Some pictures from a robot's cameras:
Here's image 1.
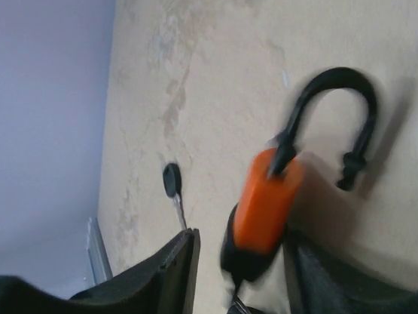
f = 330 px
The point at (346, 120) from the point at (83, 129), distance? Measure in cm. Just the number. 53.1
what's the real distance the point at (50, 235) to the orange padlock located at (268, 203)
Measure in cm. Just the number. 63.6
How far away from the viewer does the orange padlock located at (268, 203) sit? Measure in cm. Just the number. 11.5
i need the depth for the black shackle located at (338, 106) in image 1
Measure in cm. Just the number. 12.8
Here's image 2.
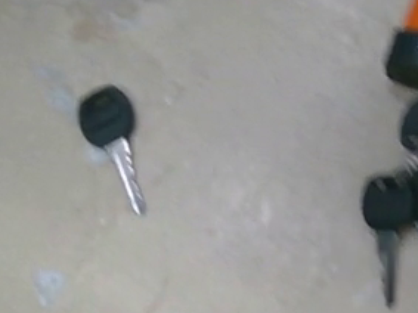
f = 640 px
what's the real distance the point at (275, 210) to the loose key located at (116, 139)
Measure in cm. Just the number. 8.5
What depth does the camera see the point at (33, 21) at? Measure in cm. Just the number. 34.6
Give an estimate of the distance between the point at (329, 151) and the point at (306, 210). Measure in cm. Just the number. 2.8
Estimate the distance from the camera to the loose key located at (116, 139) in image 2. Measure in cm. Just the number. 31.2
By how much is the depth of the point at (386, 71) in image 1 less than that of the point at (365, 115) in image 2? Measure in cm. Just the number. 16.7
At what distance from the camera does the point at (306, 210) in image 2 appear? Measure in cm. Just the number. 27.5
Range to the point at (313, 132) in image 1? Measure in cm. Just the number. 14.1
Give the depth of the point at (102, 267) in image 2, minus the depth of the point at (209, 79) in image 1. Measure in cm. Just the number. 7.4
